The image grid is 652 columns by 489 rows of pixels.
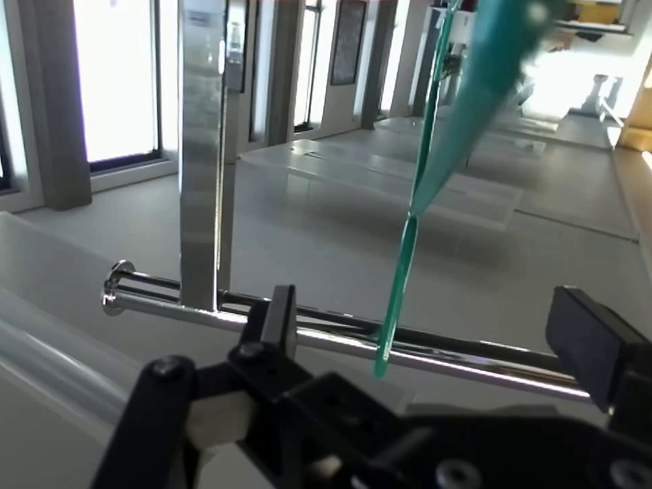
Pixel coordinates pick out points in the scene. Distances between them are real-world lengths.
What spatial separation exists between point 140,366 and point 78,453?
30.0 cm

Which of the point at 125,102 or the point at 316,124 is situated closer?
the point at 125,102

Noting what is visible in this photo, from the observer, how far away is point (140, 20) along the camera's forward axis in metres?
4.095

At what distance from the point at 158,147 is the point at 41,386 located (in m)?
3.696

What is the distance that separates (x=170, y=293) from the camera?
0.305 m

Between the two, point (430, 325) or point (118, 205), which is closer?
point (430, 325)

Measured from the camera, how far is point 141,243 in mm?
3200

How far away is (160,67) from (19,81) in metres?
1.421

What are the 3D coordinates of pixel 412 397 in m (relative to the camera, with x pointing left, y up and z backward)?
(-0.272, -0.480, -1.457)

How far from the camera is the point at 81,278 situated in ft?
6.115

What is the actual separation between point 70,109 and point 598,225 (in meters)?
4.800

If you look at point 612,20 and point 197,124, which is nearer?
point 197,124

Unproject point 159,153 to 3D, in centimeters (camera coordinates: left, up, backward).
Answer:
(166.5, 91.8, -467.1)

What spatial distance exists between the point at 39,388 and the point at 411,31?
23.296ft

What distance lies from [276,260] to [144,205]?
1.370 m

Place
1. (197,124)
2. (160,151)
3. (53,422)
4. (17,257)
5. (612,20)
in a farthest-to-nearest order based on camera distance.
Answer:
(612,20) > (160,151) > (17,257) > (53,422) > (197,124)

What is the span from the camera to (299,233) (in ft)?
12.041

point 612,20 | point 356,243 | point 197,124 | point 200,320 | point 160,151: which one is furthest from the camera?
point 612,20

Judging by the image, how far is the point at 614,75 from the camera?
22.865 ft

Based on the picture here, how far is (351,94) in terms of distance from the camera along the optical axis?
727.0 cm

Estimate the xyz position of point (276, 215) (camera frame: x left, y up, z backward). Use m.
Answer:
(0.426, 0.247, -3.970)

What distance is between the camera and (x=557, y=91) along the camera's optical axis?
23.863 ft

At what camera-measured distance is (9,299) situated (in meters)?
1.628
